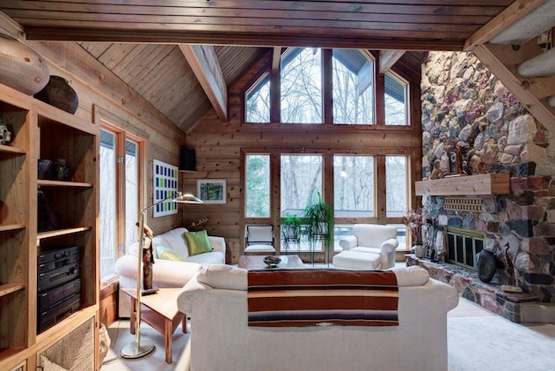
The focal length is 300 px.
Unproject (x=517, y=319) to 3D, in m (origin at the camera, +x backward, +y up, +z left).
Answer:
(-3.15, -1.38, -2.49)

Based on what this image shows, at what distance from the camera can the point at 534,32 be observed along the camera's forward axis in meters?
1.90

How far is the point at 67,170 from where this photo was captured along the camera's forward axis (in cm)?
205

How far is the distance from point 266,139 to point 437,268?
371 cm

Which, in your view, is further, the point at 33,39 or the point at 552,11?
the point at 33,39

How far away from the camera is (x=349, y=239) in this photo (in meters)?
5.31

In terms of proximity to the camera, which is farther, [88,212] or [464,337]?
[464,337]

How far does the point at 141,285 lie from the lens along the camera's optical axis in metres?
2.74

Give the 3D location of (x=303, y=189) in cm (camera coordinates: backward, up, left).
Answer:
(-616, -7, -54)

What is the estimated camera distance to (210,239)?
204 inches

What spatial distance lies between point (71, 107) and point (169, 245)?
8.65ft

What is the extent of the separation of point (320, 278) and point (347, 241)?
11.1ft

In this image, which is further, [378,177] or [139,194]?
[378,177]

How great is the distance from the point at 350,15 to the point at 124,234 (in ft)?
10.6

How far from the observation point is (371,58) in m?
6.27

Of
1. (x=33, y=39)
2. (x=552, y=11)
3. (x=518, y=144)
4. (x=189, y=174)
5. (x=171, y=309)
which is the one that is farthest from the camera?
(x=189, y=174)

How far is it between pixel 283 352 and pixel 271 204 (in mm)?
4164

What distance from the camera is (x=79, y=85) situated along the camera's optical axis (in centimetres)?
264

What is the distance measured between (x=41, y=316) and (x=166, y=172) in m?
3.36

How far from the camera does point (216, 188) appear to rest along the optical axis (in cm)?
599

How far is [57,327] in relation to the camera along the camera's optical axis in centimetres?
179

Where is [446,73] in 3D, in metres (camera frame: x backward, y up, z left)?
(-4.76, 1.75, -2.65)

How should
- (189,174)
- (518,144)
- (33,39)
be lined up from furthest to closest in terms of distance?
(189,174) → (518,144) → (33,39)
